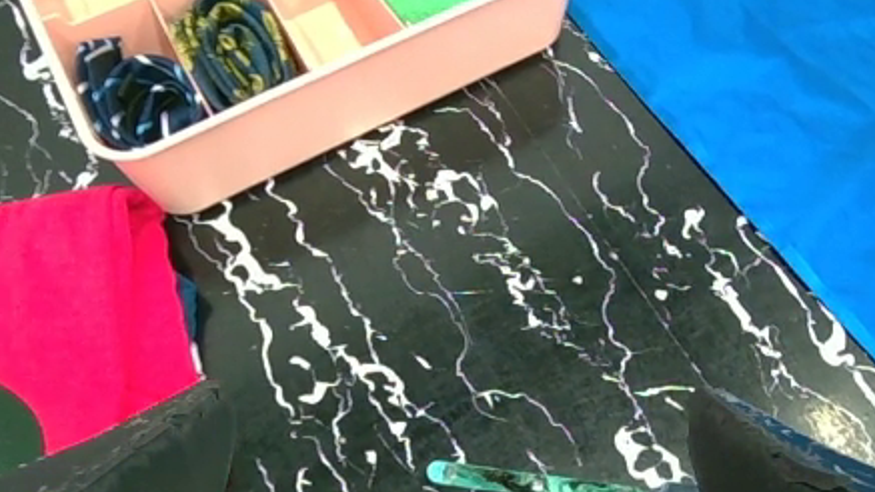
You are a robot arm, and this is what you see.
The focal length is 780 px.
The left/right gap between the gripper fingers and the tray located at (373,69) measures 6 cm left.
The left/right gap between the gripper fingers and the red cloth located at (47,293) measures 23 cm left.
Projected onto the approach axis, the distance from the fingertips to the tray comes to 30 cm.
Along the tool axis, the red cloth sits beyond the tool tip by 19 cm.
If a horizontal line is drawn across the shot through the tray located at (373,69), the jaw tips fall below it.
